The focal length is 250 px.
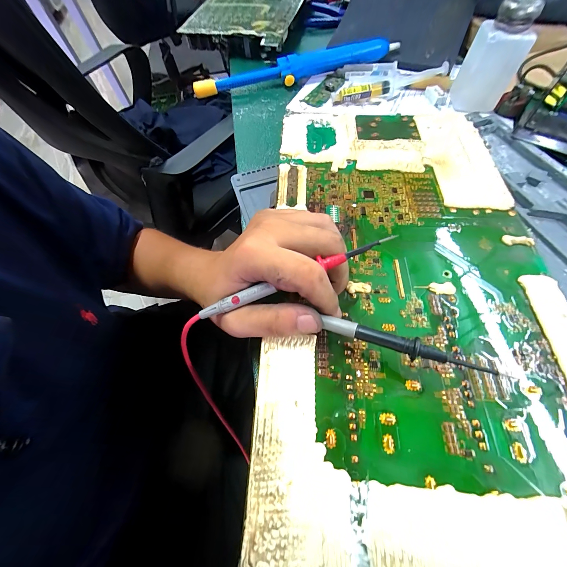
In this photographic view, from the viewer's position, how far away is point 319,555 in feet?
0.38

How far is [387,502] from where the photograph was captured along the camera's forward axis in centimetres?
12.6

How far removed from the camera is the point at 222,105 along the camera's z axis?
2.597 feet

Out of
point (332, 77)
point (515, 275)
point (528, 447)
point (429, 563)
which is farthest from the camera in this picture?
point (332, 77)

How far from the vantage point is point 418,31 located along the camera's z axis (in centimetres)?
49.7

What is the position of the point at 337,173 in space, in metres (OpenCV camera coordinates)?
(0.052, -0.107, 0.246)

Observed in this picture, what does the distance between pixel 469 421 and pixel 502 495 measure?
3.3cm

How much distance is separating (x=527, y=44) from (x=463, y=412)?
41.6 cm

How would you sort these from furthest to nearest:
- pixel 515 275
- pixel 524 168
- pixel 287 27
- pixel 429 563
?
pixel 287 27, pixel 524 168, pixel 515 275, pixel 429 563

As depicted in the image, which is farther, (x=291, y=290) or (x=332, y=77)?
(x=332, y=77)

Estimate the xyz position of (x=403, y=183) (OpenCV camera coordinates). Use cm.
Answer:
(11.2, -9.4, 23.8)

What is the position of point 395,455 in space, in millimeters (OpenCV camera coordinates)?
(60, 92, 136)

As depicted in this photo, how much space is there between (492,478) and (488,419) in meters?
0.03

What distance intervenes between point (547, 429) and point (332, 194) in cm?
21.3

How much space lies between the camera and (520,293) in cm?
18.0

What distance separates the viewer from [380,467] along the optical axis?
0.439 ft

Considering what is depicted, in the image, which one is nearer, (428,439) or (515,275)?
(428,439)

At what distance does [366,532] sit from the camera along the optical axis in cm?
12.1

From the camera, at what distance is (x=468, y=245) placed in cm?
20.0

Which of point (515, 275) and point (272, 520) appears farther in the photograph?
point (515, 275)

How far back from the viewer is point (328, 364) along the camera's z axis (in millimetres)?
160

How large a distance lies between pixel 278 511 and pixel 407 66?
1.915ft

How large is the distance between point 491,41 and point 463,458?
43.0 cm
